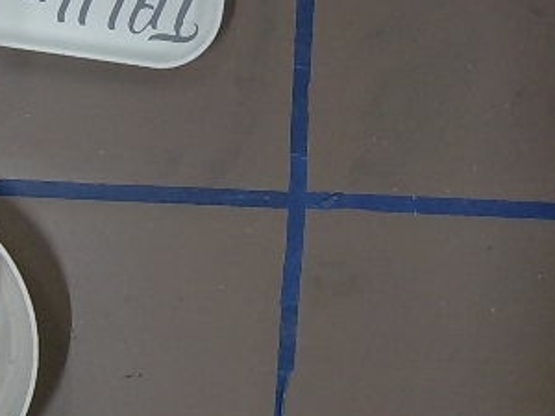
Q: What distance separates pixel (459,0) from the camera? Reply in plain English.
A: It's roughly 49.4 centimeters from the lens.
Q: what is distance of pixel (78,326) to the camera
Reply in plain English.
A: Roughly 50.4 centimeters.
Q: What distance is pixel (343,265) from the camera at? Reply in plain English.
A: 51.1 centimeters, roughly.
Q: Does pixel (160,411) fall at a range of less than 95 centimeters from the camera? (yes/no)
A: Yes
Q: If I'm looking through this camera, how far away is pixel (145,331)? Reply in plain English.
A: Estimated at 50.7 centimeters.
Q: Report the depth value at pixel (346,91). Reply in plain English.
A: 49.6 centimeters.
Q: distance camera pixel (213,293)
Reply in plain English.
A: About 50.7 centimeters.
